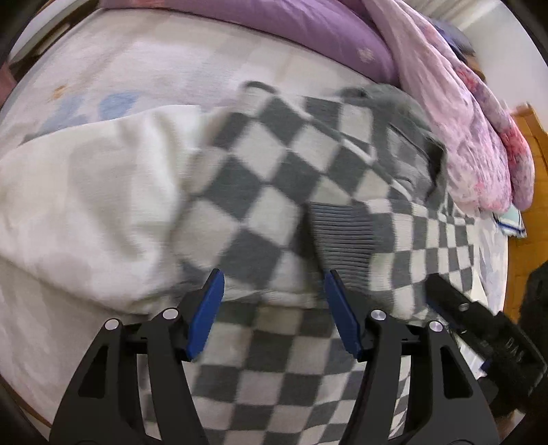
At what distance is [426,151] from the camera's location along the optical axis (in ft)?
0.964

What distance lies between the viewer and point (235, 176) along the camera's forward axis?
181 millimetres

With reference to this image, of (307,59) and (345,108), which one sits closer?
(345,108)

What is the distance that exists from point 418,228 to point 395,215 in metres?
0.063

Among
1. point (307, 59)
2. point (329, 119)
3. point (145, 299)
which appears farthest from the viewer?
point (307, 59)

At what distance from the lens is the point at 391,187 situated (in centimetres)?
24.0

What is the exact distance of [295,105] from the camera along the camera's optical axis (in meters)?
0.217

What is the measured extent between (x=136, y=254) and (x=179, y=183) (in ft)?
0.253

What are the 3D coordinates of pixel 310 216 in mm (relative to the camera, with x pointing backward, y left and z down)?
(-206, -36, -6)

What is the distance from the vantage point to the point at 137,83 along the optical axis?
0.197m

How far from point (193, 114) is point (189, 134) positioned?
2.8cm

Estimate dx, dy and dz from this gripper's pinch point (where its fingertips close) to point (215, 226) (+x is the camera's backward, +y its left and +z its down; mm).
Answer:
(-42, 49, -31)

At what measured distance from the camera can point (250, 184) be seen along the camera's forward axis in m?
0.185

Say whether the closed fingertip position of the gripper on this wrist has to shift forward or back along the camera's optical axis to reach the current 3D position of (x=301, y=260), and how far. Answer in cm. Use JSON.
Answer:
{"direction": "forward", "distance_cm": 6.5}

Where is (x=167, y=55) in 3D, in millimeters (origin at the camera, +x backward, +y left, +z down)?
(-218, 163, -257)

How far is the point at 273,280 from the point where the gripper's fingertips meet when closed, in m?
0.053

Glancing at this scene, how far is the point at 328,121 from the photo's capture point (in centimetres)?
22.5

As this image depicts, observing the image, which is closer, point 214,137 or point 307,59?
point 214,137

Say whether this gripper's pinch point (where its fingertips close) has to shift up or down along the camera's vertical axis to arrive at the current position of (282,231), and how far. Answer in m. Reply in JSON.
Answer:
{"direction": "up", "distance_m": 0.026}

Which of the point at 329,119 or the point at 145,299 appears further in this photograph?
the point at 329,119

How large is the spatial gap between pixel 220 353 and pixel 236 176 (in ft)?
0.547

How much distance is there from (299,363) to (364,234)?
0.519 feet

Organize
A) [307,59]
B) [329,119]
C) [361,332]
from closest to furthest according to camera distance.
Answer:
1. [361,332]
2. [329,119]
3. [307,59]

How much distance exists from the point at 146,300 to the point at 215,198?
0.374 ft

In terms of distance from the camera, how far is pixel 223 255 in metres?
0.170

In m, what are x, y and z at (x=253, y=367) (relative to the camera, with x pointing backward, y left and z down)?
(-0.173, 0.019, 0.145)

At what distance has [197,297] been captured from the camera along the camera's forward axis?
3.43 inches
